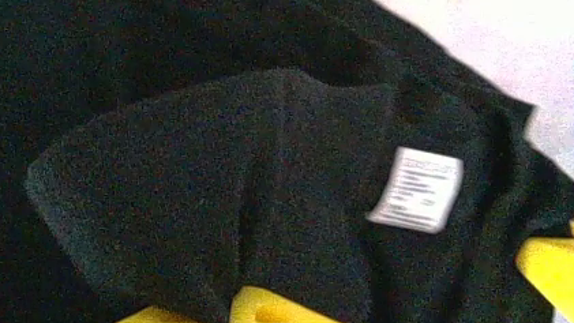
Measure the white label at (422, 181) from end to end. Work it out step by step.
Real size ≈ 2.7 cm
Edge pixels: (403, 228), (434, 152)
Apparent size = √((434 − 403)² + (228 − 152)²) = 82 px
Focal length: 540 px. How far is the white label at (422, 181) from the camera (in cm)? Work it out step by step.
Distance = focal length × real size / apparent size = 540 × 2.7 / 82 = 17.8 cm
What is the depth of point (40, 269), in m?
0.114
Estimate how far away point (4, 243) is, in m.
0.111
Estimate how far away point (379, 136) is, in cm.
16.3
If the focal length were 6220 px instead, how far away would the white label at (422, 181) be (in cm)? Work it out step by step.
Distance = focal length × real size / apparent size = 6220 × 2.7 / 82 = 204.8 cm
